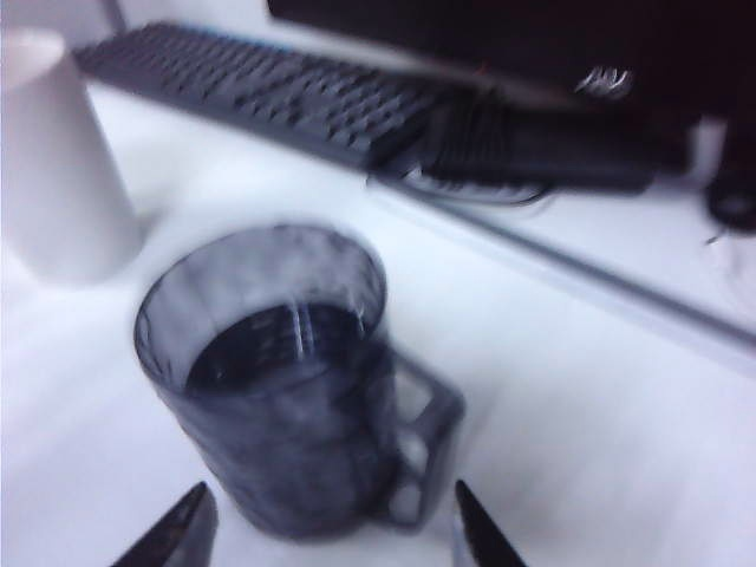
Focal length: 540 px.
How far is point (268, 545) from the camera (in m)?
0.202
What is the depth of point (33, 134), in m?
0.262
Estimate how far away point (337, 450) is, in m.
0.163
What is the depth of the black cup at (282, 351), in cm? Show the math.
Physical size ≈ 12.3 cm
Edges: (215, 241), (386, 521)
Apparent size = sqrt((386 - 215)^2 + (521 - 241)^2) = 328 px
Distance from the camera = focal length * physical size / apparent size = 540 * 12.3 / 328 = 20.2 cm
